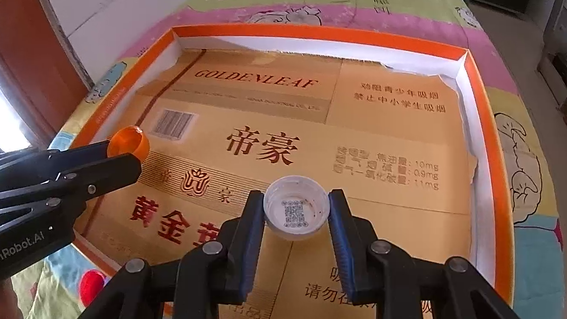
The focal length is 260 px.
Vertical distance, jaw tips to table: 19 mm.
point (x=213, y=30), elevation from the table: 27 mm.
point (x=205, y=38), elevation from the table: 18 mm.
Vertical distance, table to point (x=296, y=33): 25 mm.
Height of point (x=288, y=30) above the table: 27 mm.
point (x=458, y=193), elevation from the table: 0 mm.
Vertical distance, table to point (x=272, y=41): 16 mm.
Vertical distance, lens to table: 141 mm.
